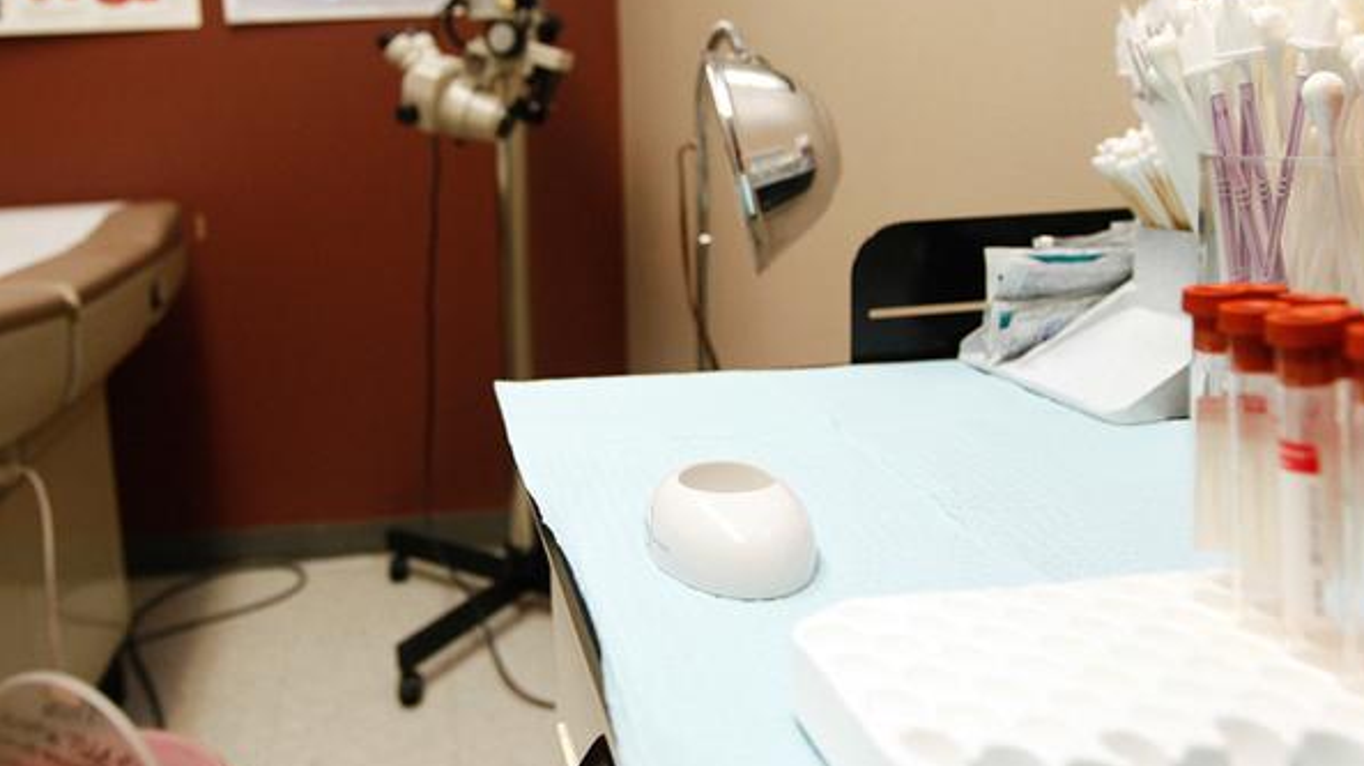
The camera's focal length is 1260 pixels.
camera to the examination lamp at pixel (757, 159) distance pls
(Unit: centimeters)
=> 96.4 cm
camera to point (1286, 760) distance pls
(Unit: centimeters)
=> 54.4 cm
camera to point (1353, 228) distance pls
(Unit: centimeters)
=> 76.1 cm
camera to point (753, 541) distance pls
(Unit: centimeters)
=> 72.3 cm
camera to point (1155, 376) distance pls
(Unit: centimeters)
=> 94.5 cm
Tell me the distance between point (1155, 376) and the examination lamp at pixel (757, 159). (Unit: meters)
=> 0.338 m
